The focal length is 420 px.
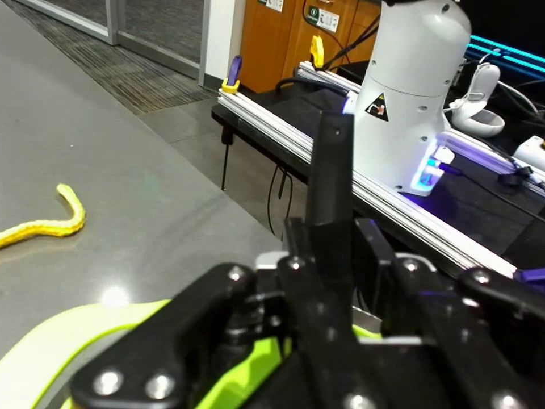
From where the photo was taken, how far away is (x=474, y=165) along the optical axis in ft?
2.334

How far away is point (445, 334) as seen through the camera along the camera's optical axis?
9.1 cm

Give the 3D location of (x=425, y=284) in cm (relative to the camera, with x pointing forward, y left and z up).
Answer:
(11.9, -4.3, -2.2)

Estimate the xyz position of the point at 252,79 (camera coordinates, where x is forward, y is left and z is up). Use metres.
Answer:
(2.779, 0.136, 0.837)

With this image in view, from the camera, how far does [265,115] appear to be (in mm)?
689

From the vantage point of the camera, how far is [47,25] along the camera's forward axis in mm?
3494

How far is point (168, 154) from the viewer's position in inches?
18.49

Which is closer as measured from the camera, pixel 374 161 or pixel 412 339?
pixel 412 339

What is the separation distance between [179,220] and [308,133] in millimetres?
386

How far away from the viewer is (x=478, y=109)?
84.5cm

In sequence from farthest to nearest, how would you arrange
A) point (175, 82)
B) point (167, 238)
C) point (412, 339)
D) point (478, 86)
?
point (175, 82) → point (478, 86) → point (167, 238) → point (412, 339)

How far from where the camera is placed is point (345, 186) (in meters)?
0.162

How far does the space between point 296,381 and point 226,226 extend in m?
0.313

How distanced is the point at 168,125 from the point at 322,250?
240.5 centimetres

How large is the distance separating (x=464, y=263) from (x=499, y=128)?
462mm

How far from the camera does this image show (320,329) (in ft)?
0.299

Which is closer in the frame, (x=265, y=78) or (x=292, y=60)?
(x=292, y=60)
